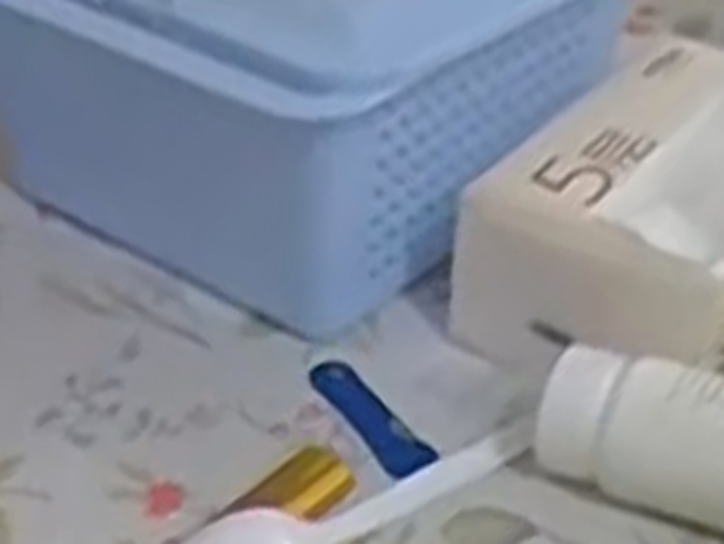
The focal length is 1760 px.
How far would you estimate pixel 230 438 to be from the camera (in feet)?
1.829

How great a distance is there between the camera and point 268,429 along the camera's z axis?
0.559m

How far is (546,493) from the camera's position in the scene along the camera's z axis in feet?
1.735

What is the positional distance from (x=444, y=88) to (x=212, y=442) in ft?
0.442

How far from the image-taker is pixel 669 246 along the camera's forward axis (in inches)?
20.86

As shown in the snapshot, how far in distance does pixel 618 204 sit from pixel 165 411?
0.511ft

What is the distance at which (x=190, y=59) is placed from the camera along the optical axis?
0.552 m

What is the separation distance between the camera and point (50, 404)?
1.853 ft

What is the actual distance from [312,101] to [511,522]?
0.136 m

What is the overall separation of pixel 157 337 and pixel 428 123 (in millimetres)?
116

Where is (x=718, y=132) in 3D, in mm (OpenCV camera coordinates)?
(110, -44, 569)

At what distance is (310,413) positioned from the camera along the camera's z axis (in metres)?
0.564

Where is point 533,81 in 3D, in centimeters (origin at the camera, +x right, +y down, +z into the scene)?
(5.9, -6.6, 62.5)

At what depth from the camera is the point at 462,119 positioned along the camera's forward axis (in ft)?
1.969

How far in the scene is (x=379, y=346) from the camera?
0.595 meters

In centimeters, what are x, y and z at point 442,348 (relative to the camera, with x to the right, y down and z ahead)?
(2.6, 2.6, 59.8)

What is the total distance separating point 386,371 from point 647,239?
3.98 inches
